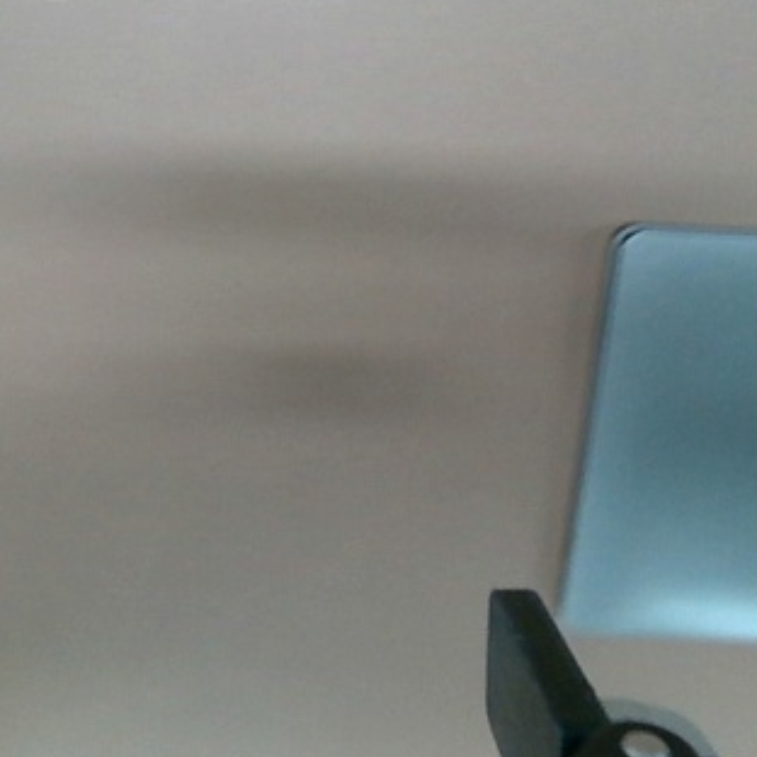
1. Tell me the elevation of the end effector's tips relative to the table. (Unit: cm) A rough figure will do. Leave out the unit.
27
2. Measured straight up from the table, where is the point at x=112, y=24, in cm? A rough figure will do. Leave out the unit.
0
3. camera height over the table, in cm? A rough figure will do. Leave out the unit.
41
